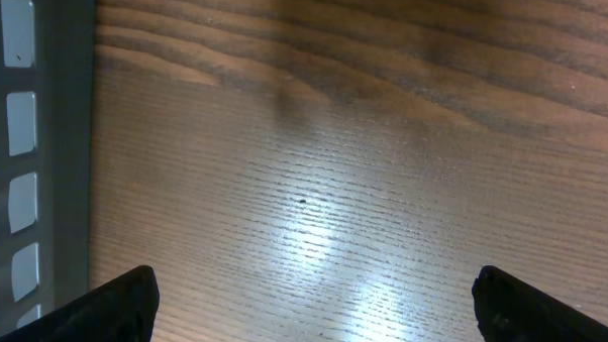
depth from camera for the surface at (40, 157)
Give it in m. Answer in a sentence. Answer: The surface at (40, 157) is at a depth of 0.167 m.
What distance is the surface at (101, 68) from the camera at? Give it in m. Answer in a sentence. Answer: The depth of the surface at (101, 68) is 0.183 m.
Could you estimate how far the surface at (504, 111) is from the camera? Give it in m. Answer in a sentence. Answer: From where the picture was taken, the surface at (504, 111) is about 0.153 m away.
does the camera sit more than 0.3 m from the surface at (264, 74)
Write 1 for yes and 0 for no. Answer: 0
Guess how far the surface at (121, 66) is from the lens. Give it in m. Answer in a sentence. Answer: The depth of the surface at (121, 66) is 0.181 m.
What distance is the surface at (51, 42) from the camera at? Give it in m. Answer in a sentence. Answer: As far as I can tell, the surface at (51, 42) is 0.159 m from the camera.
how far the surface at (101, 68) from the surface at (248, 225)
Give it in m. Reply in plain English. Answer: Straight-line distance, the surface at (101, 68) to the surface at (248, 225): 0.120 m.
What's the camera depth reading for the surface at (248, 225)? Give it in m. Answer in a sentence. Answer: The distance between the lens and the surface at (248, 225) is 0.190 m.
